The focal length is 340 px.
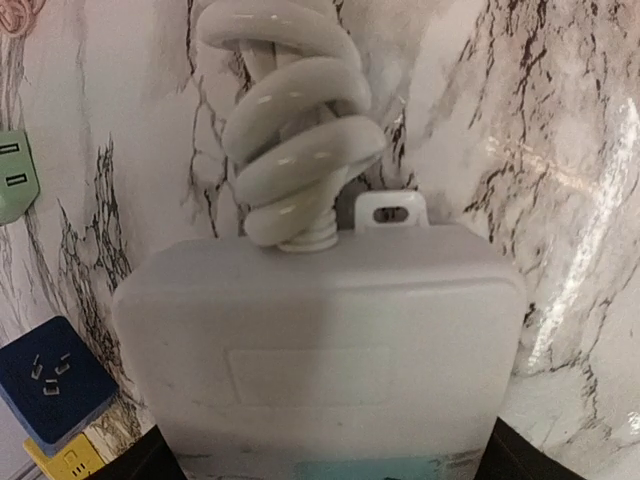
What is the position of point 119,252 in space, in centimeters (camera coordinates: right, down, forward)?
(-8.5, 0.2, 12.1)

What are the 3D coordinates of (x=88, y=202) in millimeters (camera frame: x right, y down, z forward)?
(-102, -19, 120)

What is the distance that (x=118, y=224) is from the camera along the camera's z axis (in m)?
0.116

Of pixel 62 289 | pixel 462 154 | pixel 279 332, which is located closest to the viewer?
pixel 279 332

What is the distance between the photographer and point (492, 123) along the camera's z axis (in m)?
0.067

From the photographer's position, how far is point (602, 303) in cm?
7.0

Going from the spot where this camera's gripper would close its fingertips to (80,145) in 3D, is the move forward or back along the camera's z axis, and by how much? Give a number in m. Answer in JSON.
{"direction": "forward", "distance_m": 0.019}

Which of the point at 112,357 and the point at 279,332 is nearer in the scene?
the point at 279,332

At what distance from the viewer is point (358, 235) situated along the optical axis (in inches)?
2.62

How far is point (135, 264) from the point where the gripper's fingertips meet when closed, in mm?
94

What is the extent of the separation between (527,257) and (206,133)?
0.094m

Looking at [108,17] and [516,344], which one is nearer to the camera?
[516,344]

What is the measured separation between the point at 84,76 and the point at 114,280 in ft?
0.290

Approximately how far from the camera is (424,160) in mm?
75

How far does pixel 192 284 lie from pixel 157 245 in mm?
71

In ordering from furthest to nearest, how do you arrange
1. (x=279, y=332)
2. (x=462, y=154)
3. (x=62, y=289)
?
(x=62, y=289)
(x=462, y=154)
(x=279, y=332)

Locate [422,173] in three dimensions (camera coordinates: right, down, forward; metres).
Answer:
(0.023, -0.017, 0.076)

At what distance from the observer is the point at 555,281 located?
0.073m

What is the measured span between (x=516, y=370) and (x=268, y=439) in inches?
2.82

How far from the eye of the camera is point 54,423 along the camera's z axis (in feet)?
0.396

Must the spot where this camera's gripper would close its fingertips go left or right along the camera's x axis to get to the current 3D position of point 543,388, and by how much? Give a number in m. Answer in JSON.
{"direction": "right", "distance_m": 0.066}

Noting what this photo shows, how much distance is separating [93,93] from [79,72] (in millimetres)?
16

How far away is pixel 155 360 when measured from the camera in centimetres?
5.5

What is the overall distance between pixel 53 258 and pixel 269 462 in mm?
168

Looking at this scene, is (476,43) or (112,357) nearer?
(476,43)

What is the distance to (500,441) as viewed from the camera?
0.202ft

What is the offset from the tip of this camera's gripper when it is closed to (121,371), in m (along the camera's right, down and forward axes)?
(-0.115, 0.016, 0.062)
